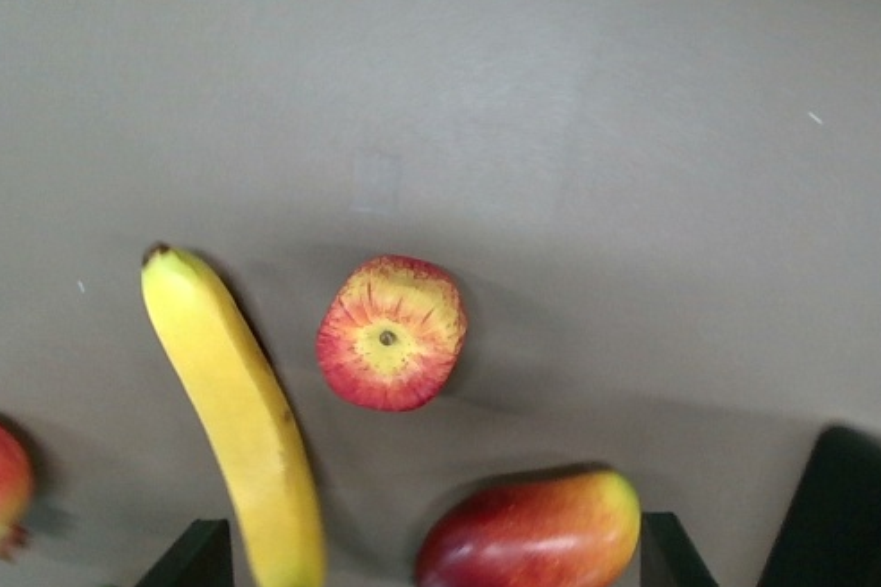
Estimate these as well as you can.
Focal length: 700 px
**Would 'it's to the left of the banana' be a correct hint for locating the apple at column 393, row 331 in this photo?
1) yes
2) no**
2

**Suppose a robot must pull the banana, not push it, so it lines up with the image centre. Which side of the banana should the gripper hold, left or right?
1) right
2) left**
1

